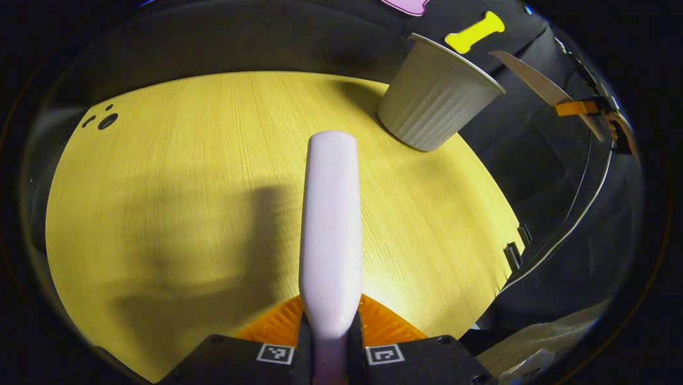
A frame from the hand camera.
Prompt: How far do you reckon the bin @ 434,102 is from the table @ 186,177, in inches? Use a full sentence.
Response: In the real scene, the bin @ 434,102 and the table @ 186,177 are separated by 14.7in, point to point.

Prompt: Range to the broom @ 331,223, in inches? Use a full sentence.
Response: The depth of the broom @ 331,223 is 4.5in.

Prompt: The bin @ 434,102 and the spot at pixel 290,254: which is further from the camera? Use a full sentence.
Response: When the bin @ 434,102 and the spot at pixel 290,254 are compared by camera distance, the farther is the bin @ 434,102.

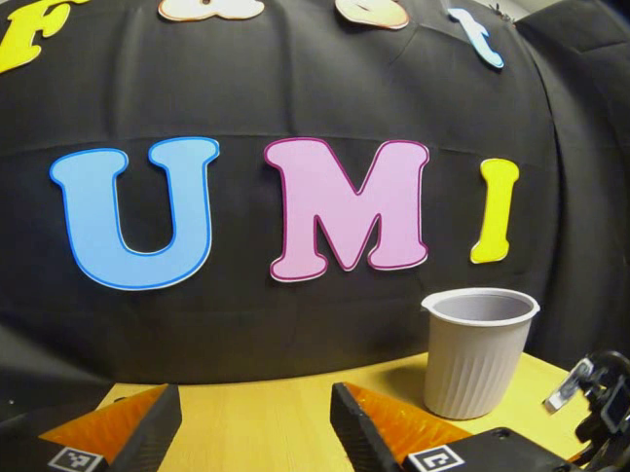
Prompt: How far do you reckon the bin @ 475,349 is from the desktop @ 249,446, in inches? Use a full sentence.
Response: In the real scene, the bin @ 475,349 and the desktop @ 249,446 are separated by 17.4in, point to point.

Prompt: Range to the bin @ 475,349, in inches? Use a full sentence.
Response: The depth of the bin @ 475,349 is 18.5in.

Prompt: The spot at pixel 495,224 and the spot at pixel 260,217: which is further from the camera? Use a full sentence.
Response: When the spot at pixel 495,224 and the spot at pixel 260,217 are compared by camera distance, the farther is the spot at pixel 495,224.

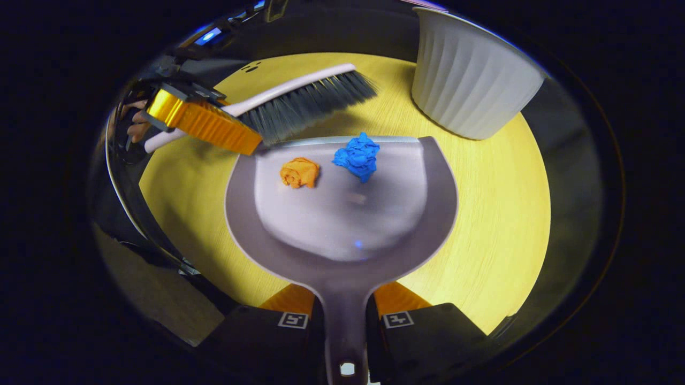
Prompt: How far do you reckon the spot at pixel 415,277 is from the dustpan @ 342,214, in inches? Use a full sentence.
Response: In the real scene, the spot at pixel 415,277 and the dustpan @ 342,214 are separated by 4.5in, point to point.

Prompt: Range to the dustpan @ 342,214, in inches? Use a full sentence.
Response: The depth of the dustpan @ 342,214 is 6.7in.

